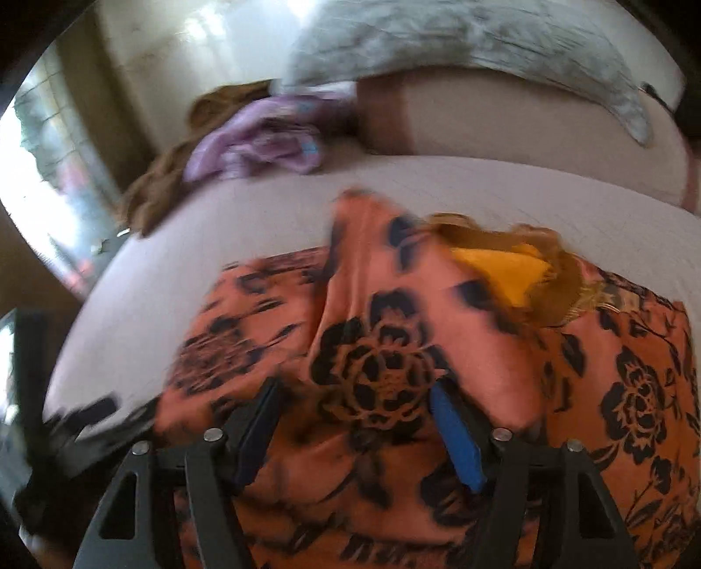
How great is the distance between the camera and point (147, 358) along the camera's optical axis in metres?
0.197

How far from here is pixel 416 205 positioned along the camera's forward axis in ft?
0.826

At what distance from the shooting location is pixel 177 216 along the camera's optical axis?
0.385 metres

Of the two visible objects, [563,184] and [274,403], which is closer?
[274,403]

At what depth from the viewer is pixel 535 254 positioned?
16.7 centimetres

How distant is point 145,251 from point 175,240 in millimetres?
88

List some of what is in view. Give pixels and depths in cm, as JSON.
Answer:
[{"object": "garment", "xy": [381, 360], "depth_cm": 12.6}]

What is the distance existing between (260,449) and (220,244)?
0.265 m

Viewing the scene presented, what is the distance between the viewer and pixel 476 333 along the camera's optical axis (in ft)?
0.325

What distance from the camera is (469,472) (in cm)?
6.6

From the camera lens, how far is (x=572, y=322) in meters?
0.136

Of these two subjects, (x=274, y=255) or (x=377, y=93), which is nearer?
(x=274, y=255)

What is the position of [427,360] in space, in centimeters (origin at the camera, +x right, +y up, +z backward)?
(3.3, -2.4, -11.8)

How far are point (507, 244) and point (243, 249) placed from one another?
0.249 metres

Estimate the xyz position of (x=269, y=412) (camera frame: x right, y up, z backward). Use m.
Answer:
(-0.033, -0.040, -0.094)

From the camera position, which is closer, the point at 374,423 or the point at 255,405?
the point at 255,405

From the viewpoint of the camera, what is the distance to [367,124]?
0.407 metres

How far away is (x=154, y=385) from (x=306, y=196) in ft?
0.871
